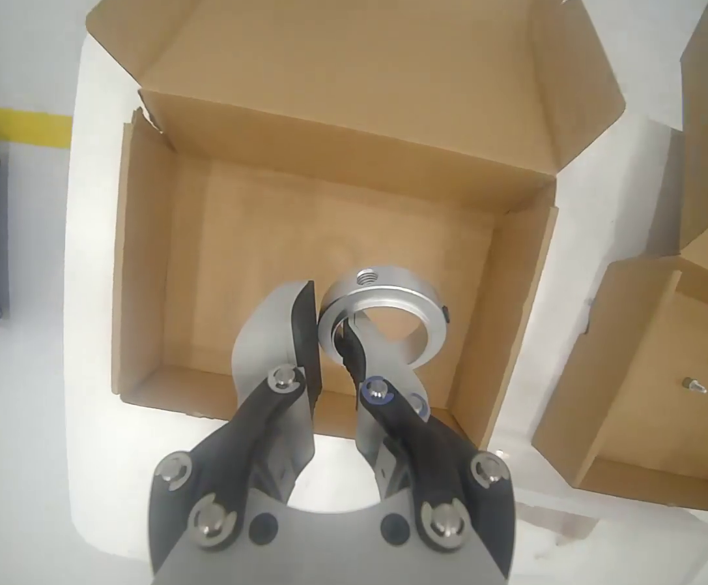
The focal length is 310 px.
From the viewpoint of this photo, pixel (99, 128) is 26.4 cm away.
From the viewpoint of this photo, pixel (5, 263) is 79.1 cm away.
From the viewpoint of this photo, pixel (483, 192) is 27.0 cm away.
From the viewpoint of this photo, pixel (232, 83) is 22.2 cm away.
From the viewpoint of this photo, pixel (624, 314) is 28.2 cm away.
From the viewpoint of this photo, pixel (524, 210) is 26.8 cm away.
